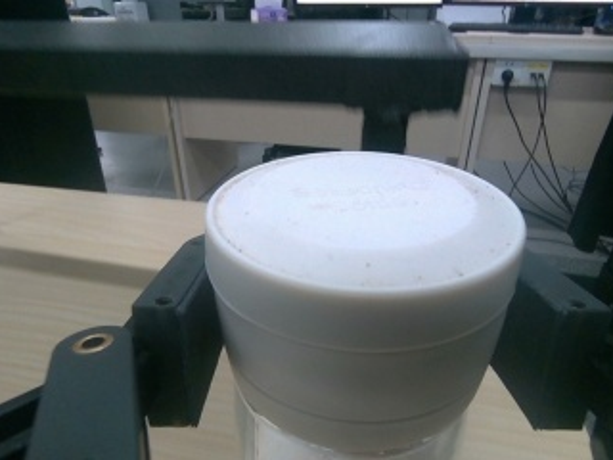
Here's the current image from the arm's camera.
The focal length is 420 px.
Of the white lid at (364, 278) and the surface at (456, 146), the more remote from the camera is the surface at (456, 146).
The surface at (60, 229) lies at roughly 49.8 centimeters from the camera.
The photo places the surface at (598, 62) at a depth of 124.8 centimeters.
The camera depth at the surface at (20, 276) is 41.6 centimeters.
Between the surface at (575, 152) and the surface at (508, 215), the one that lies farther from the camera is the surface at (575, 152).
